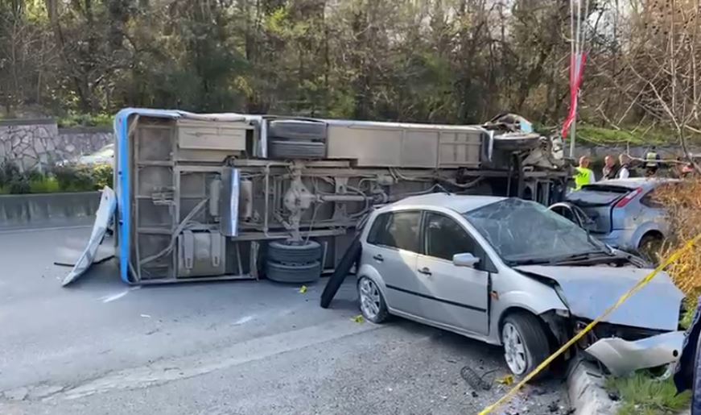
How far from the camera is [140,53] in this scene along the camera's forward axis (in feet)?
72.3

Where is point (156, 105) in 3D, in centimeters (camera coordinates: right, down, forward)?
(-620, -324, 2223)

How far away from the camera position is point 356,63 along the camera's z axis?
24891 millimetres

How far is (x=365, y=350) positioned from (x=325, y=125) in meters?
4.46

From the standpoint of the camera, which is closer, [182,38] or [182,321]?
[182,321]

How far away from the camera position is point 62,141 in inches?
776

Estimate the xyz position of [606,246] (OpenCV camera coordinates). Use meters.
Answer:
(2.69, 0.41, 7.30)

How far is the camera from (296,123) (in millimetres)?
10336

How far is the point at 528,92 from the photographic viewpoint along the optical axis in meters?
28.9

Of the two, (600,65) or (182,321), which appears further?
(600,65)

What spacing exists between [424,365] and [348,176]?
498 centimetres

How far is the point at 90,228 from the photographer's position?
15500 mm

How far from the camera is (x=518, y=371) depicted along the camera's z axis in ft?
19.8

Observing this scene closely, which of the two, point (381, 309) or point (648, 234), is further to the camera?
point (648, 234)

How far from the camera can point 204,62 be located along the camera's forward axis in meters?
22.3

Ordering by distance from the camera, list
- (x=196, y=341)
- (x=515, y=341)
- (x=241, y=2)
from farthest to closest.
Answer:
(x=241, y=2)
(x=196, y=341)
(x=515, y=341)

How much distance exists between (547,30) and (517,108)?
3.32 m

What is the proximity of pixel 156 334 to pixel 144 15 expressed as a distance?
54.9 feet

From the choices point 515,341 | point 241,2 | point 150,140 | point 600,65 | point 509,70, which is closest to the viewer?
point 515,341

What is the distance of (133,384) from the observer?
239 inches

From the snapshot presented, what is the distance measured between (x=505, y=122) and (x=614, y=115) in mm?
6446

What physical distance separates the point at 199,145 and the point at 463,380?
5.51m

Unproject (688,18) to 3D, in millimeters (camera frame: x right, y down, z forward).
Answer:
(4027, -2253, 8289)
